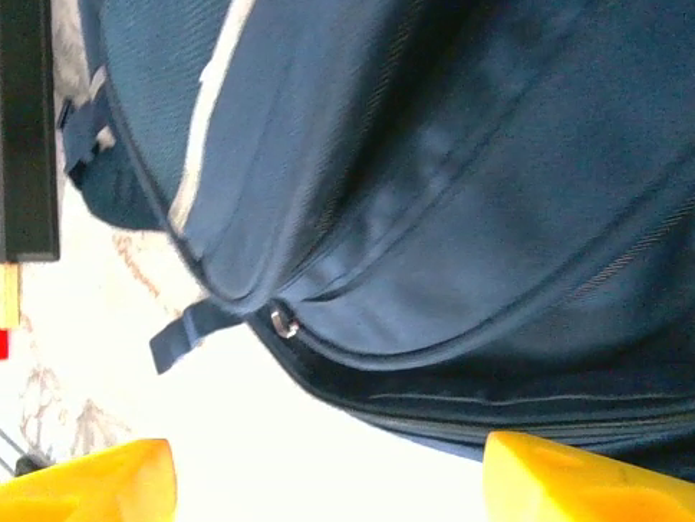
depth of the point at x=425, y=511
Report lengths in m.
0.257 m
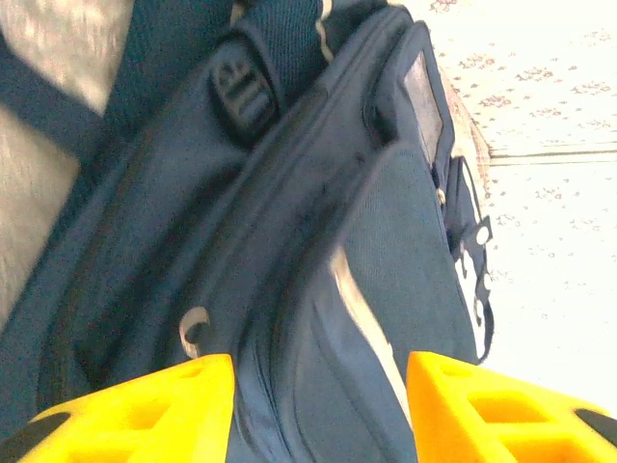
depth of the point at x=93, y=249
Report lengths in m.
0.136 m
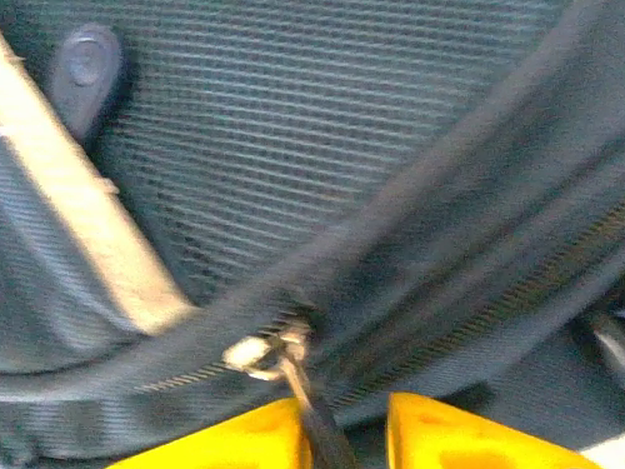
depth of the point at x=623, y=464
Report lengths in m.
0.153 m
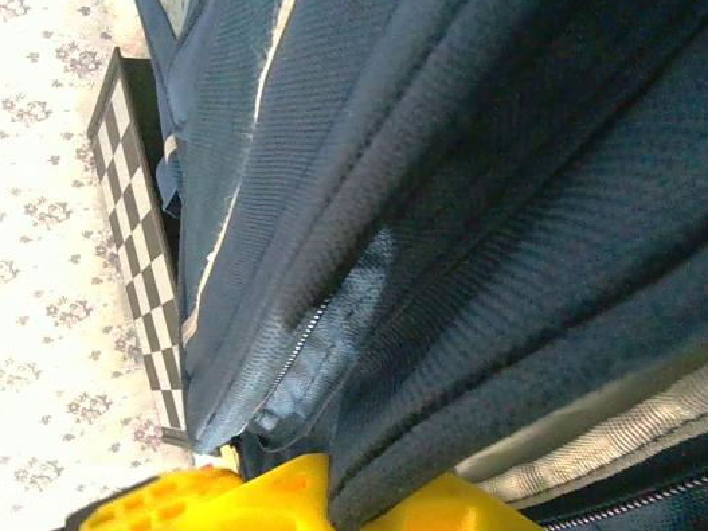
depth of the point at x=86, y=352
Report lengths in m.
0.610 m
